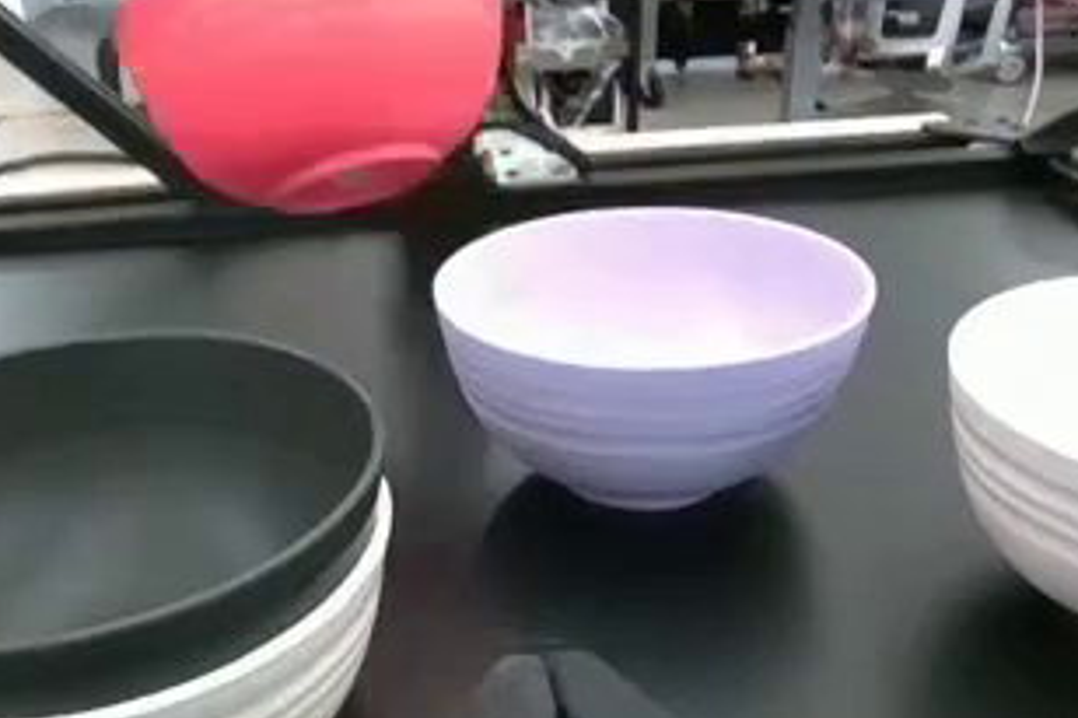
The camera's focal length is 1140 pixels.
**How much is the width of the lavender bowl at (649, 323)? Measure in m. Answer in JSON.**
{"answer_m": 0.122}

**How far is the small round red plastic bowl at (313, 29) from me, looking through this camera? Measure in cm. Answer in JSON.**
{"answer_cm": 36.1}

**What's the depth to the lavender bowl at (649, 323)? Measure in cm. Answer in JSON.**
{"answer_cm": 45.2}

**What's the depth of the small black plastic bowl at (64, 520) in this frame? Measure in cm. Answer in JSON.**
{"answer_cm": 32.7}

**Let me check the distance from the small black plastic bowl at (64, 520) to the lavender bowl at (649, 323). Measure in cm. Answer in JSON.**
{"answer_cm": 24.1}

